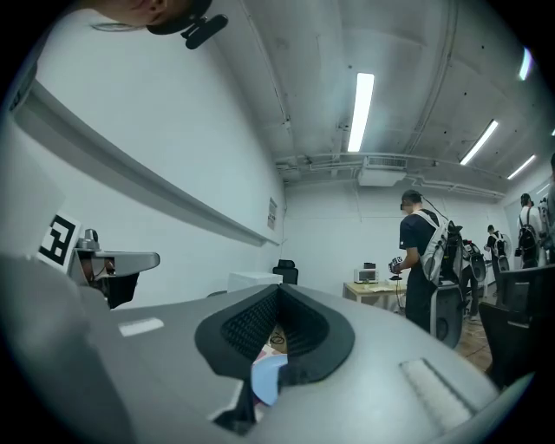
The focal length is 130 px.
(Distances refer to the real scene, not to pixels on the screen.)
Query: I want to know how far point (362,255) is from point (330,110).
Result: Roughly 2.66 m.
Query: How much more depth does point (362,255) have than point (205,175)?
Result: Roughly 1.42 m.
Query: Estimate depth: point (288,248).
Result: Roughly 2.78 m.
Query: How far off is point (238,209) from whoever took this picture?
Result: Roughly 1.35 m.
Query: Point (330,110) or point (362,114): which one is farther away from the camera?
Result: Point (330,110).
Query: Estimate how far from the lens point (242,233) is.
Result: Roughly 1.68 m.
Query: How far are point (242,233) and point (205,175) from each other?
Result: Roughly 0.95 m.
